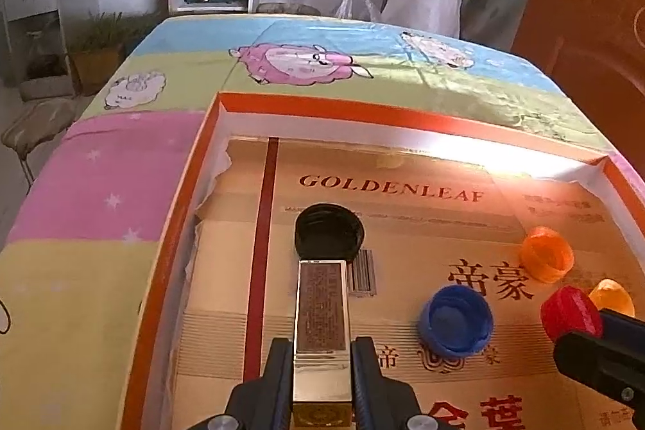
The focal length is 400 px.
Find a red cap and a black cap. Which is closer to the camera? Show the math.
Red cap: pixel (568, 310), depth: about 14.0 cm
Black cap: pixel (329, 232), depth: about 17.3 cm
Depths: 14.0 < 17.3
Closer to the camera: red cap
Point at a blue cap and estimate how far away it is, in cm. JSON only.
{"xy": [454, 325], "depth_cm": 15.4}
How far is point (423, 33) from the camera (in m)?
0.476
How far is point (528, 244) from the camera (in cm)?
18.9
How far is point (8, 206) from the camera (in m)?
0.999
